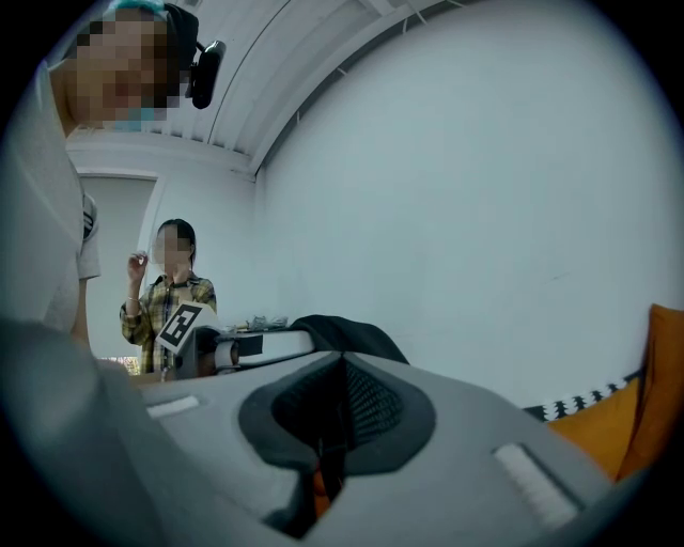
Which one is closer to the lens, point (x=340, y=314) or point (x=428, y=200), in this image? Return JSON. -> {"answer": "point (x=428, y=200)"}
Is it more than 300 centimeters from the camera to point (x=219, y=202)? Return JSON. -> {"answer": false}
hey which is further back, point (x=207, y=332) or point (x=339, y=296)
Return JSON. -> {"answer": "point (x=339, y=296)"}
Could you estimate how far point (x=423, y=139) is from the camera in cm? Return JSON. -> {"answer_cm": 49.5}
camera to point (x=360, y=212) distance pls
In cm, please. Return JSON. -> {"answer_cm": 69.4}
Could you tell me how far apart point (x=339, y=296) and point (x=360, y=212) really are in cm? Return JSON. -> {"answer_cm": 40.1}
